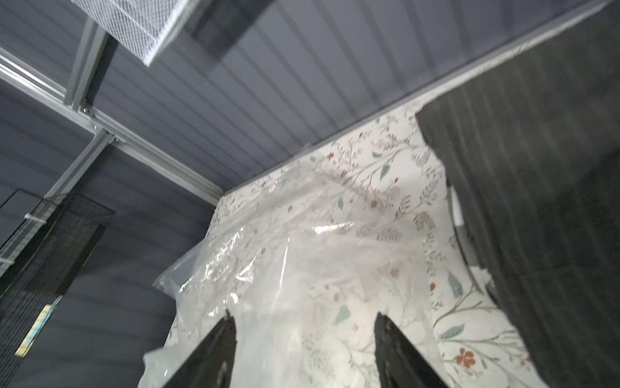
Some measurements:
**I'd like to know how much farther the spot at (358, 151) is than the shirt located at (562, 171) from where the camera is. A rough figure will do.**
about 33 centimetres

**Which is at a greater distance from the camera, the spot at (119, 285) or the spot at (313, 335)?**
the spot at (119, 285)

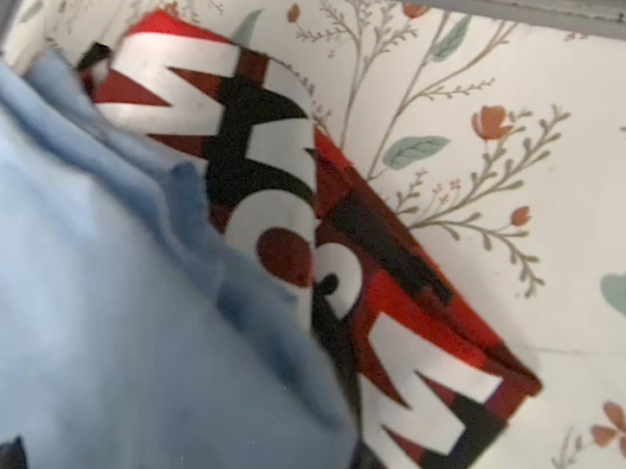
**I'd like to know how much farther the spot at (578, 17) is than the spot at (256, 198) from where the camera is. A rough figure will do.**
about 5 centimetres

